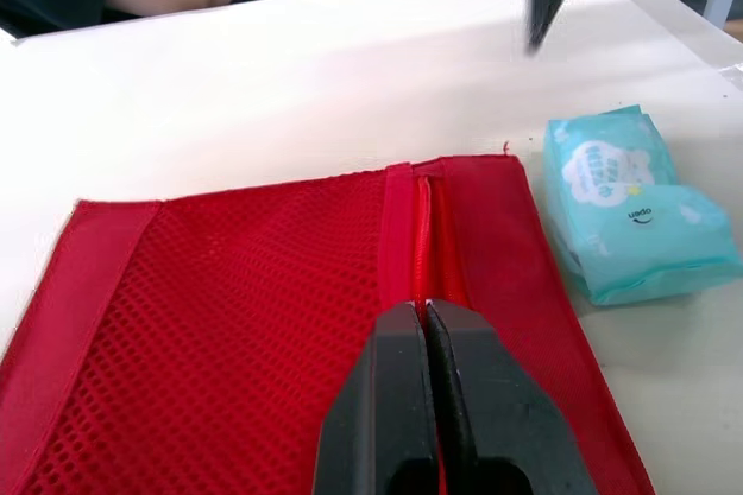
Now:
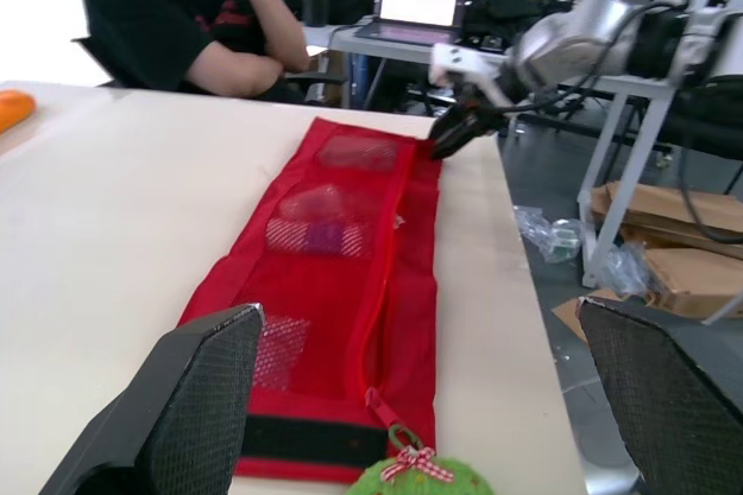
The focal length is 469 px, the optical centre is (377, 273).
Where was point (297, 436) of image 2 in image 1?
out of view
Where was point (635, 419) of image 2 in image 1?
on the gripper
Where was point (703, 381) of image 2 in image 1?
on the gripper
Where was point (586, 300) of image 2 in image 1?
on the gripper
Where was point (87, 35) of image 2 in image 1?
out of view
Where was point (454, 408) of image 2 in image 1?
out of view
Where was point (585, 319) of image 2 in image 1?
on the gripper
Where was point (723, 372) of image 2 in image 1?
on the gripper
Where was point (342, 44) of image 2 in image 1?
out of view
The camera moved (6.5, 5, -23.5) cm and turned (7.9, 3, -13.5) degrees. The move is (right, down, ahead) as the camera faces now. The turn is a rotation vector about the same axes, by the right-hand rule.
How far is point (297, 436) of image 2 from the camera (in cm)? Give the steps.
Same point in image 1: out of view, so can't triangulate
Depth ≈ 26.3 cm
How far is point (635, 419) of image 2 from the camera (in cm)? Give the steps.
Same point in image 1: it moves with the camera, so can't triangulate
Depth ≈ 8.2 cm
